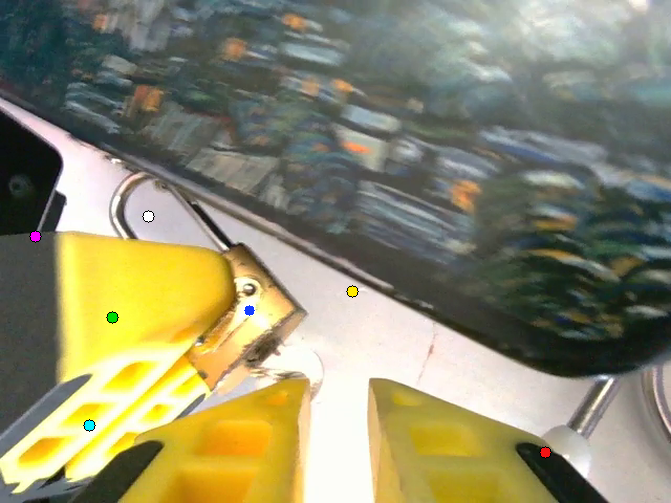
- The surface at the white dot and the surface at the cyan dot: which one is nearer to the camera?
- The surface at the cyan dot.
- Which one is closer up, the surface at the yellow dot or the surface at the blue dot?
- The surface at the blue dot.
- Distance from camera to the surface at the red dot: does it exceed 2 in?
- Yes.
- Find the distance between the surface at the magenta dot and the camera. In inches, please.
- About 3.8 in.
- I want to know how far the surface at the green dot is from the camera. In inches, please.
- About 3.4 in.
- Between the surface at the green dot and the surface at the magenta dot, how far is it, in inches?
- About 1.2 in.
